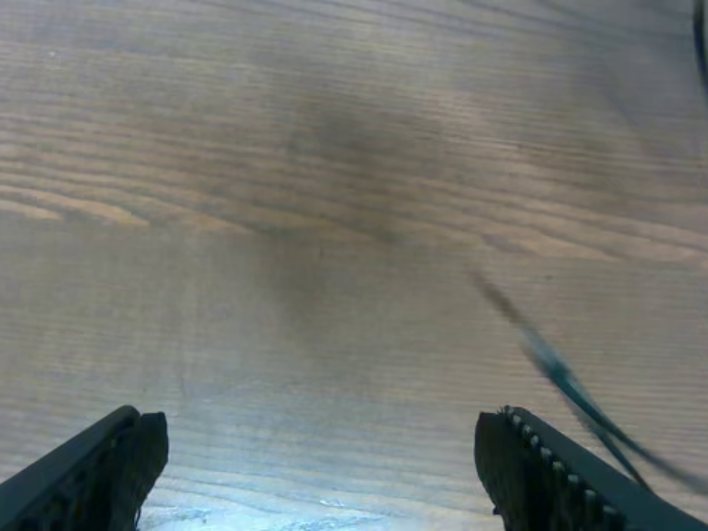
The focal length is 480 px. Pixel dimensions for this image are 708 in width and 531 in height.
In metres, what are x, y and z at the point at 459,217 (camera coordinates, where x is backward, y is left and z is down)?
(-0.361, -0.077, -0.036)

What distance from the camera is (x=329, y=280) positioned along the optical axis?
1.102 feet

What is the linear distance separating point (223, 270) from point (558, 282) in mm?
240

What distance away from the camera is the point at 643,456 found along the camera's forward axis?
13.04 inches

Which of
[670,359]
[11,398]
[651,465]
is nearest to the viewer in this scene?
[11,398]

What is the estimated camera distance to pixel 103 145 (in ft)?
1.12

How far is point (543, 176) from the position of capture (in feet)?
1.24

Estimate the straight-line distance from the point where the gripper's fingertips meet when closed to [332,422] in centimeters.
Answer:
22.7

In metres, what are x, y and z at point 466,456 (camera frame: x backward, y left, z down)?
(-0.317, -0.073, 0.125)

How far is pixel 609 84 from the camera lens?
1.347ft

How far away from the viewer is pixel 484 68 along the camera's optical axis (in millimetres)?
400

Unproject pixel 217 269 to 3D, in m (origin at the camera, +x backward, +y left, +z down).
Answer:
(-0.328, 0.095, 0.003)

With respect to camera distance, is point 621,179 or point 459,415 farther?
point 621,179

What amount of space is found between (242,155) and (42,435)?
9.04 inches

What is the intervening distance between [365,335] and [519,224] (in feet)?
0.47

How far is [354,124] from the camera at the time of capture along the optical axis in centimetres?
37.1

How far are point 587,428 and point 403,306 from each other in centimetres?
14.8

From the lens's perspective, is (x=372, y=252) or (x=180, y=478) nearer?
(x=180, y=478)

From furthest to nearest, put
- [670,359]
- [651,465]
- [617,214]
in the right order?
[617,214] > [670,359] > [651,465]

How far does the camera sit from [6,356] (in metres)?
0.29

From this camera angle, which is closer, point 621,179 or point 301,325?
point 301,325

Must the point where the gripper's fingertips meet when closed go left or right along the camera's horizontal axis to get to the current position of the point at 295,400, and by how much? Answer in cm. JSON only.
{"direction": "left", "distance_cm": 3.1}

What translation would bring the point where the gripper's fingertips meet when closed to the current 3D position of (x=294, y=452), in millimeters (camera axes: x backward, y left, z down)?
(-209, 31, 85)

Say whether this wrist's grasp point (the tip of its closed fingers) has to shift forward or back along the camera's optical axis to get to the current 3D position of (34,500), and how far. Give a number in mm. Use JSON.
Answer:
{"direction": "back", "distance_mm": 36}

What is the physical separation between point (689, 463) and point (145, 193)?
419 mm

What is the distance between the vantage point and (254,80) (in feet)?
1.22
